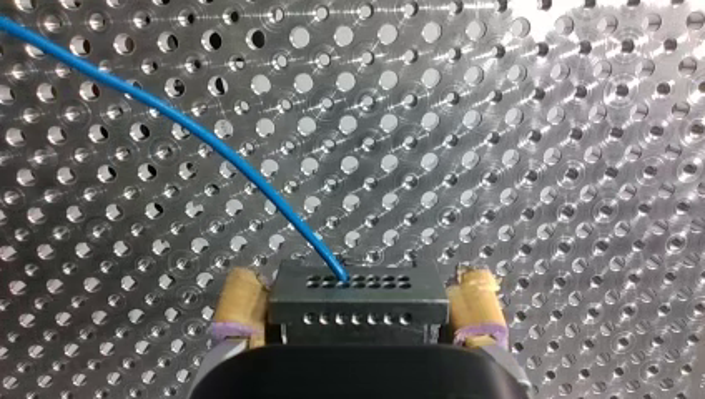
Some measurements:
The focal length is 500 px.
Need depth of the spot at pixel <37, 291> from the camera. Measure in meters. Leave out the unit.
0.269
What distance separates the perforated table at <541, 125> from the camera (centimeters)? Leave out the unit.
25.1
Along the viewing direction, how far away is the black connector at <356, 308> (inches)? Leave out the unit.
4.4
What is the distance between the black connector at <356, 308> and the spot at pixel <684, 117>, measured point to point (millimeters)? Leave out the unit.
229
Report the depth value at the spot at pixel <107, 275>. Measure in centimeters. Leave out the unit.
26.7
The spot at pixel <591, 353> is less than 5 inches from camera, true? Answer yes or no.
No
